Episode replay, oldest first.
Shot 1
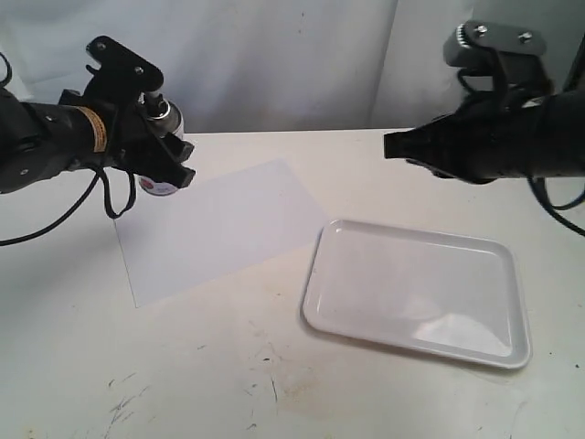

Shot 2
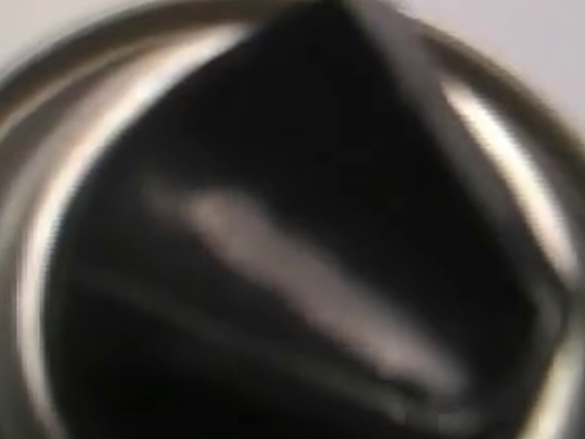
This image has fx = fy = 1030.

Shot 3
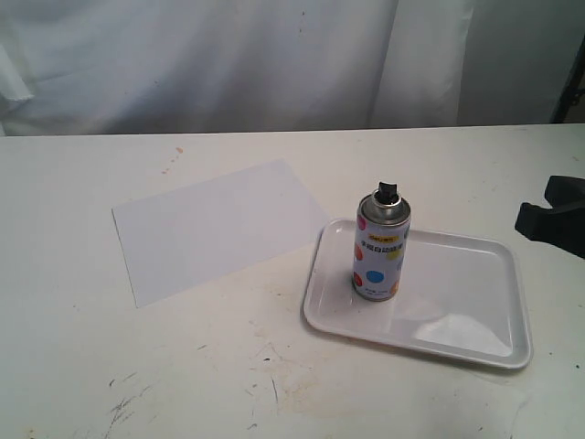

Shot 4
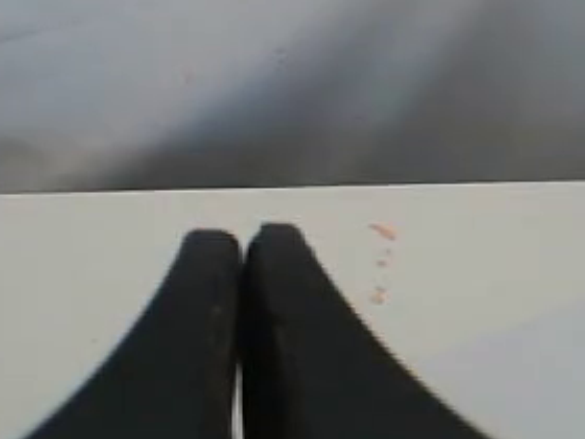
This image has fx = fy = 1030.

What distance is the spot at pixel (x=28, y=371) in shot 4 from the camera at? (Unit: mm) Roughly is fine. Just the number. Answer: 582
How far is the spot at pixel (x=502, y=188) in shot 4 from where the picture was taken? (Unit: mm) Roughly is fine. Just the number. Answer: 719
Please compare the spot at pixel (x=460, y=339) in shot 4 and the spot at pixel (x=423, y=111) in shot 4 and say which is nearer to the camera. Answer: spot at pixel (x=460, y=339) in shot 4
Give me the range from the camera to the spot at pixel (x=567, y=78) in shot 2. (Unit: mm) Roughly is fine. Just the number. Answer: 320
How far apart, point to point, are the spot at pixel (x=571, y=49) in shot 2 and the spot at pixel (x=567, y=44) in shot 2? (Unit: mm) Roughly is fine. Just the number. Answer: 2
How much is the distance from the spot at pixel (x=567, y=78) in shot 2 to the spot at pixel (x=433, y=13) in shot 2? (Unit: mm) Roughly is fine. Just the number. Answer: 52
